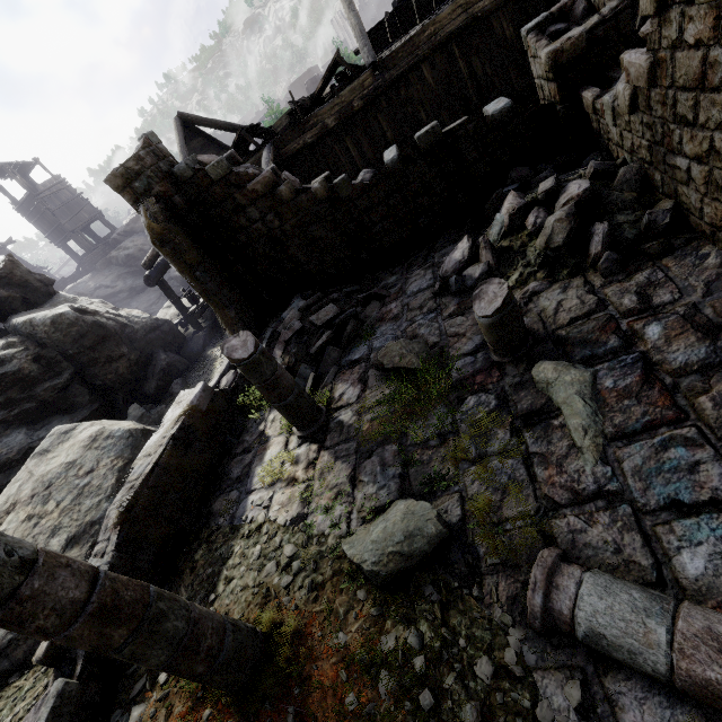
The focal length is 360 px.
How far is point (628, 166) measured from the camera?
6.00 meters

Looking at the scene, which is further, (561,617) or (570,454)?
(570,454)

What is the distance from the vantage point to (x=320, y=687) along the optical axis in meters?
3.73

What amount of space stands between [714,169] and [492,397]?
3737 mm

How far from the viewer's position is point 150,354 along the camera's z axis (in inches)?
562

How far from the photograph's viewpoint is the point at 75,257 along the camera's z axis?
34188 millimetres

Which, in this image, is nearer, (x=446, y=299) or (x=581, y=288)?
(x=581, y=288)

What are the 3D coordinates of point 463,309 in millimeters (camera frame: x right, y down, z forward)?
(1954, -983, 6910)

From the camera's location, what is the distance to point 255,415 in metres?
8.15

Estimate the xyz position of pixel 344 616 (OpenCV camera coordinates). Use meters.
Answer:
(-0.19, 2.95, 4.17)

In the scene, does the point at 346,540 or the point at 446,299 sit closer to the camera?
the point at 346,540

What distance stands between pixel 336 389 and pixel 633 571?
17.4 ft

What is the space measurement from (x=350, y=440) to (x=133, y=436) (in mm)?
5990

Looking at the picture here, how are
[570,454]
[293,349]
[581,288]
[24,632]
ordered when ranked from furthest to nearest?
[293,349] → [581,288] → [570,454] → [24,632]

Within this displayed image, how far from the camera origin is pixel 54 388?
38.4ft

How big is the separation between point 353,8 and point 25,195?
106 ft

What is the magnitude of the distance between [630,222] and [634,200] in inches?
20.5

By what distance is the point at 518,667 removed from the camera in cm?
311

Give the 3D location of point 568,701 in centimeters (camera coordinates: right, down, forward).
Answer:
(163, 268, 285)

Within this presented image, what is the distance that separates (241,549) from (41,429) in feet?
32.5

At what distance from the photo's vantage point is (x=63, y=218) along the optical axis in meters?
31.5

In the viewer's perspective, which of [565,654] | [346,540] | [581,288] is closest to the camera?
[565,654]

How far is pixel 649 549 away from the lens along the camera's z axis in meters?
3.16
